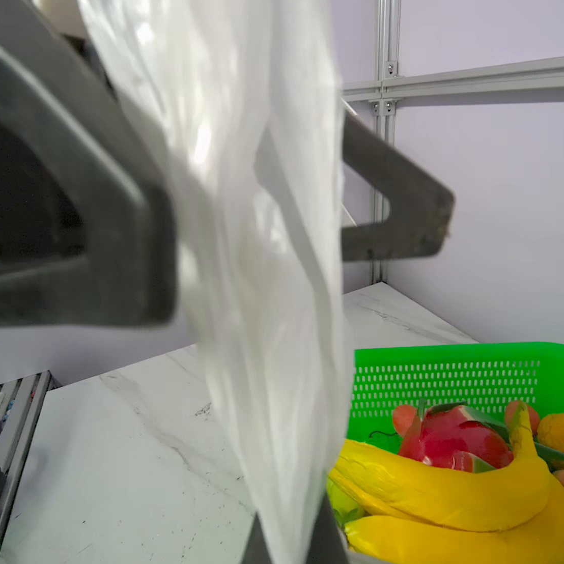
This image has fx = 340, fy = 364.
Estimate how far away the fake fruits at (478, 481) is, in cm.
26.6
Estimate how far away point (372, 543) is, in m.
0.25
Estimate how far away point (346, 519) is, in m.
0.28
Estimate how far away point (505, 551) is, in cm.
23.7
